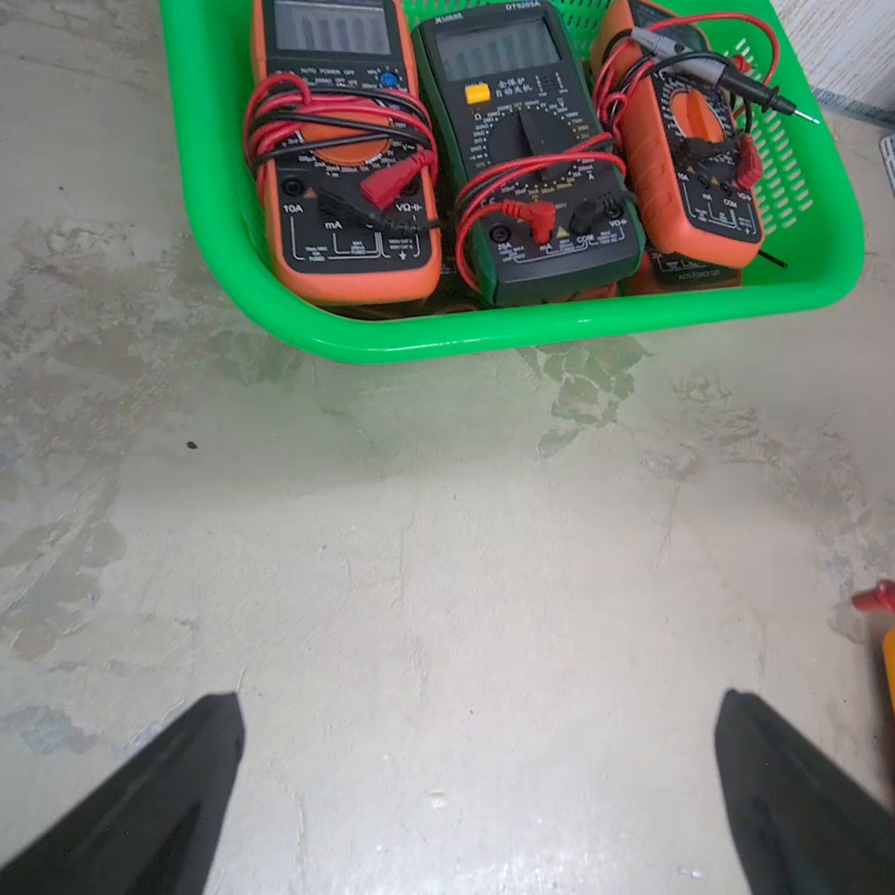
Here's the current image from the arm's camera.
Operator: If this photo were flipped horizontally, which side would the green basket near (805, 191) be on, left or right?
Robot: left
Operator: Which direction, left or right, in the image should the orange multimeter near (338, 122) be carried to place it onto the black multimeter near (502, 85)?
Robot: right
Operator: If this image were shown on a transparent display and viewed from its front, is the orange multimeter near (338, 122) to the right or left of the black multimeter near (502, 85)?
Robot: left
